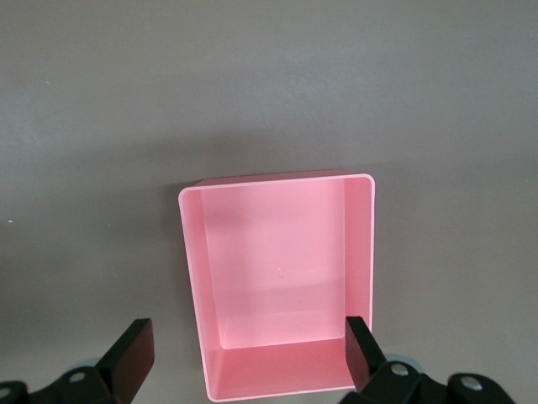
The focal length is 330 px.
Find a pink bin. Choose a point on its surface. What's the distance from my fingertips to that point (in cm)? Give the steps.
Where the fingertips would meet: at (249, 321), depth ≈ 16.4 cm
Pink bin: at (191, 252), depth ≈ 42.1 cm
Forward = object depth - fingertip depth = 42.1 - 16.4 = 25.7 cm
Right of the fingertips ≈ -9.3 cm
Down from the fingertips ≈ 0.4 cm
Straight-line distance = √(forward² + right² + down²) = √(25.7² + (-9.3)² + 0.4²) = 27.3 cm
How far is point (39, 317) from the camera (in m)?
0.528
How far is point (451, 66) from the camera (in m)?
0.466
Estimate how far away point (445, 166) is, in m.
0.503
